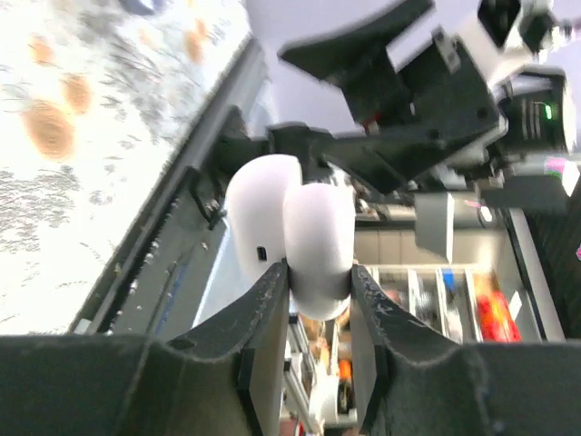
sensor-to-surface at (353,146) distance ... 25.5 centimetres.
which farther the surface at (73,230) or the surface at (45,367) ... The surface at (73,230).
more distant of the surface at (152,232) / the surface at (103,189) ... The surface at (152,232).
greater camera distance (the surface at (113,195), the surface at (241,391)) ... The surface at (113,195).
